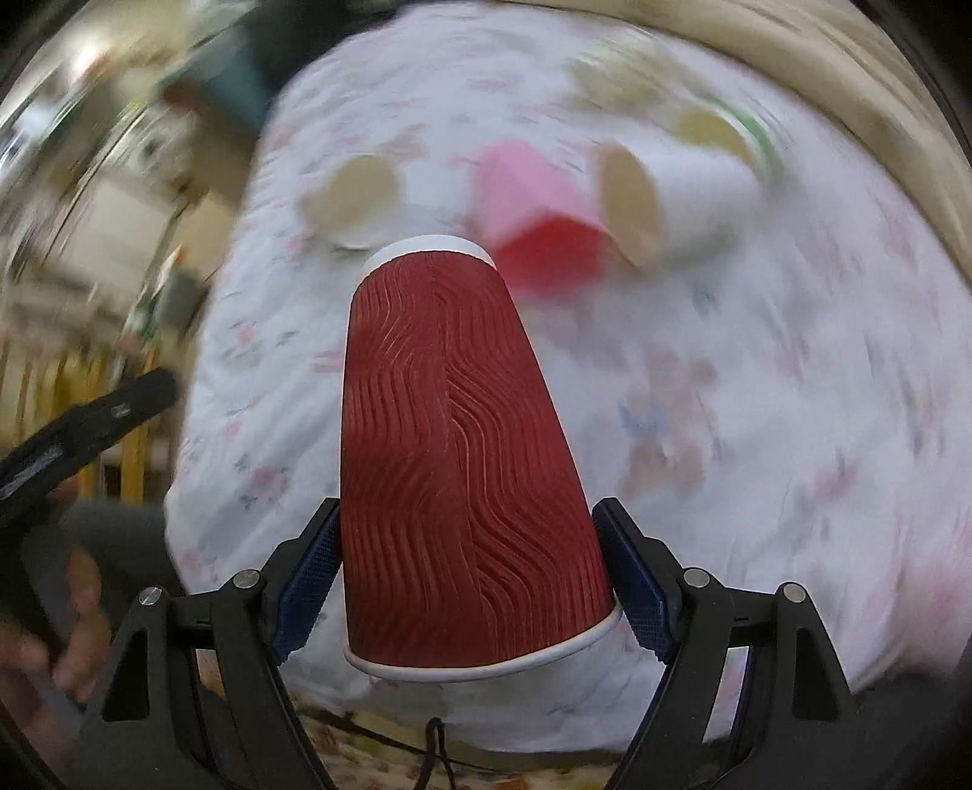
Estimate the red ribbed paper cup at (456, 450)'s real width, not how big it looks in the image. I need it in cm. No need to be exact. 6 cm
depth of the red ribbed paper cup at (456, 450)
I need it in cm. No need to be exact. I'd say 8 cm.
